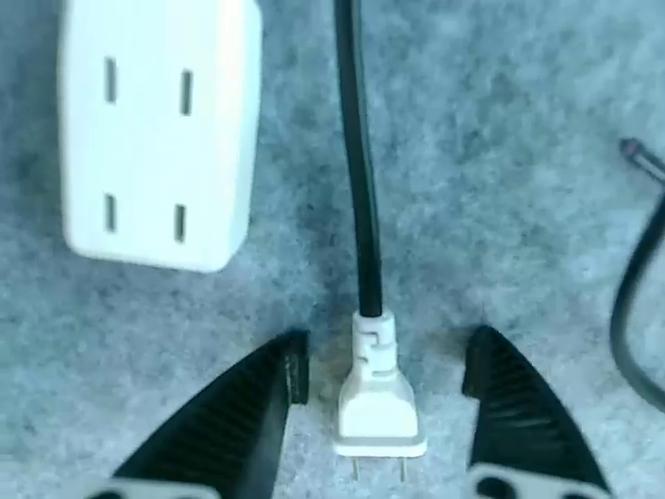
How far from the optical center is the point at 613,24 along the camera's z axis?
87 mm

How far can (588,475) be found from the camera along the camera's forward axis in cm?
7.7

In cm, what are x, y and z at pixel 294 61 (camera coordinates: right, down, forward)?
(-1.0, -3.6, 9.0)

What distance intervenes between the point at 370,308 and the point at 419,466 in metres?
0.060

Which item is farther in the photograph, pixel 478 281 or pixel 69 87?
pixel 478 281

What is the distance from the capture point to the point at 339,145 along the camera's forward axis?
9.7 cm

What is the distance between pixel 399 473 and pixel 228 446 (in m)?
0.070

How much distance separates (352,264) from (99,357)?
0.068 meters

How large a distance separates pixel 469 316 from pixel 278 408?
50mm

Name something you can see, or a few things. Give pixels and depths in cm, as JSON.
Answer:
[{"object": "white two-prong plug", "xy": [378, 411], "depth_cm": 11.4}]

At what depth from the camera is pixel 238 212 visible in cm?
9.1

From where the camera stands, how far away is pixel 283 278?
0.360ft

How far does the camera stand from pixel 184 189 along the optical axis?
0.082m

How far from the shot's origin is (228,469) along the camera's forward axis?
0.269 ft

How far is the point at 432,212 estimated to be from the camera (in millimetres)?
103

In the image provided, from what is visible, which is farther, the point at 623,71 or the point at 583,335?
the point at 583,335

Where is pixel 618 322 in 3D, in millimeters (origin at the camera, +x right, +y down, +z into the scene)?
(67, 18, 115)
